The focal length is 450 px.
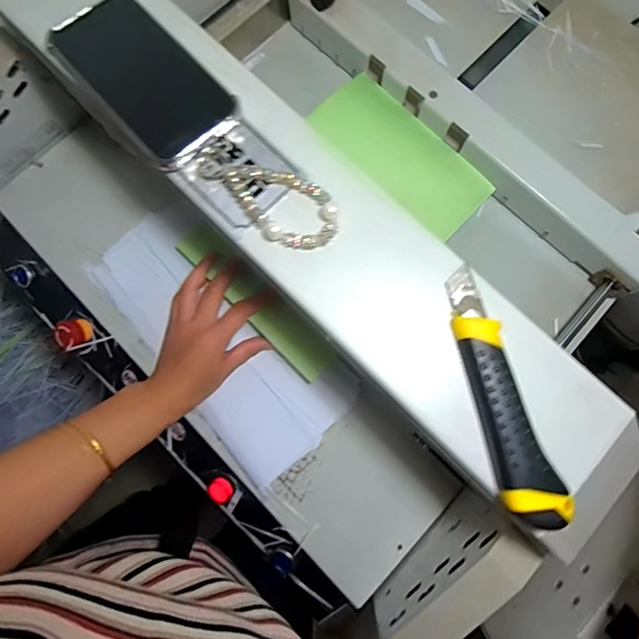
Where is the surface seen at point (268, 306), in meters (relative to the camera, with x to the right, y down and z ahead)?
(-0.052, -0.016, 0.468)

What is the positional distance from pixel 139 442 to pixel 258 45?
0.481 metres

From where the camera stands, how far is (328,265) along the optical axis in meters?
0.312

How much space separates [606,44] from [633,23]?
2.94 inches

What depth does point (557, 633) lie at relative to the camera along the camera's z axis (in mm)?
467

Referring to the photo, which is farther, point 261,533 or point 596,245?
point 261,533

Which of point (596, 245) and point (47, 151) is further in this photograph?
point (47, 151)

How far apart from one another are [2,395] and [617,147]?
125.1 centimetres

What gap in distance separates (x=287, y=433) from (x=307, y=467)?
0.040 meters

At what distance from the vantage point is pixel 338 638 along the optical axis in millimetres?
1288

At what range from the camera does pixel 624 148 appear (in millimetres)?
515

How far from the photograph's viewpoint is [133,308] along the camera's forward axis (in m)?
0.510

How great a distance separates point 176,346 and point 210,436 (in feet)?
0.338

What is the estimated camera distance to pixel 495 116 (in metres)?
0.523

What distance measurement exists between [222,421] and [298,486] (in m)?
0.103

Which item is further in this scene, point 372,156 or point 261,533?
point 261,533

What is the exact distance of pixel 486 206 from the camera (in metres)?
0.515

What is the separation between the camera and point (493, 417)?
0.904ft

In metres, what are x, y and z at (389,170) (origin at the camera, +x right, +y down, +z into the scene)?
(0.079, -0.168, 0.479)

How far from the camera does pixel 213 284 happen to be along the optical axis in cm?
46.4

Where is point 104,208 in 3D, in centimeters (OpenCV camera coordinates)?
(-27.0, -14.3, 57.1)

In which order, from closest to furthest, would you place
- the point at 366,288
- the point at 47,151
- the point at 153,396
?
the point at 366,288 < the point at 153,396 < the point at 47,151

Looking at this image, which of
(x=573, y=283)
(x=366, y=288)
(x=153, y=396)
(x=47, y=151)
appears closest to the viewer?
(x=366, y=288)
